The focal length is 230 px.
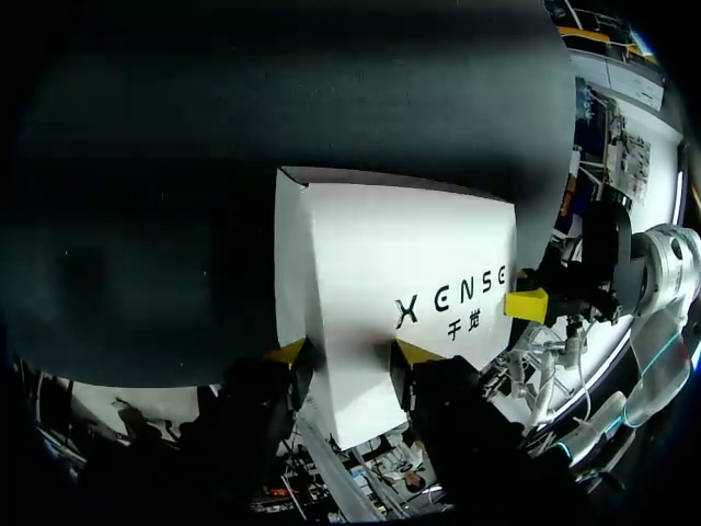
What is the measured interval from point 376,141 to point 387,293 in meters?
0.101

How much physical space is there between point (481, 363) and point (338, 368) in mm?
140

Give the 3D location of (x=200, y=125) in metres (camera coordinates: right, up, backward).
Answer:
(-0.080, 0.070, -0.088)

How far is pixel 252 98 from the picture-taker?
94 millimetres

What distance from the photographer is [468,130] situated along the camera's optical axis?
169mm

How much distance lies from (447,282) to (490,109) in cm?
19.1

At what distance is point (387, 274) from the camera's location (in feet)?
0.322

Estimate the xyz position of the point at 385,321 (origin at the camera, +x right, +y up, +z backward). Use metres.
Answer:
(0.015, -0.029, -0.101)

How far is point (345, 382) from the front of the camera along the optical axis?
0.099 meters

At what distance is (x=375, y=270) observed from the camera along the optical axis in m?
0.095

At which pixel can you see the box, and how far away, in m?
[405, 274], 0.103 m

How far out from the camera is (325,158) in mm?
131

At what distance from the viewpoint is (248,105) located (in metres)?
0.095

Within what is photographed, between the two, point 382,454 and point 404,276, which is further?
point 382,454

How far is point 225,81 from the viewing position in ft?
0.268

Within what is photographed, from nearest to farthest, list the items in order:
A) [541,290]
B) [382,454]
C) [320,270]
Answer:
[320,270], [541,290], [382,454]

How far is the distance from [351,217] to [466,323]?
11.1 centimetres
